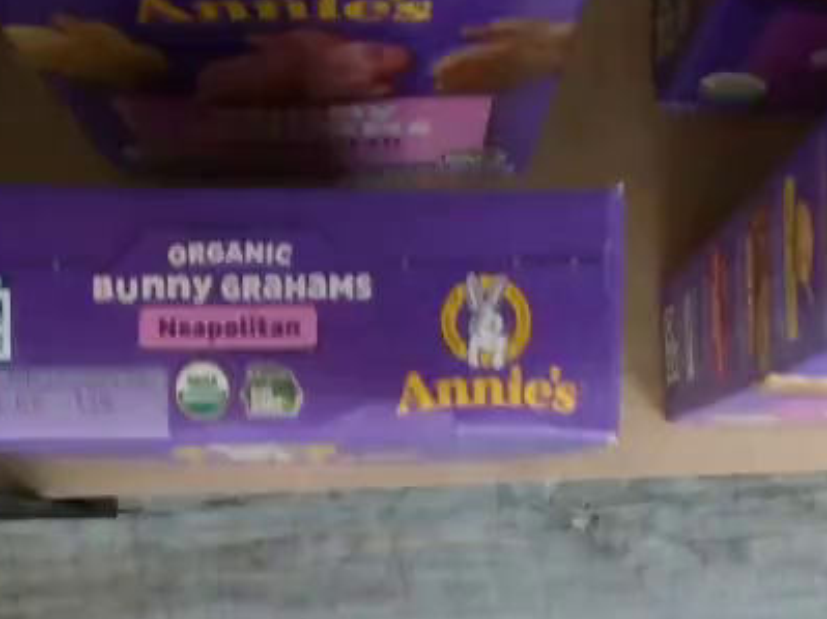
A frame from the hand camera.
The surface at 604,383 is 0.273 m above the floor.
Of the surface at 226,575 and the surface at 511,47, the surface at 226,575 is lower.
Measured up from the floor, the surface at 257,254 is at 0.277 m.
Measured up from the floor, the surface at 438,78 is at 0.175 m.
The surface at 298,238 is 0.277 m above the floor.
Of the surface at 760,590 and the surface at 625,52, the surface at 625,52 is higher.
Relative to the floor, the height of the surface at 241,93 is 0.168 m.
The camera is 0.491 m above the floor.
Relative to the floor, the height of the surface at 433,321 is 0.275 m.
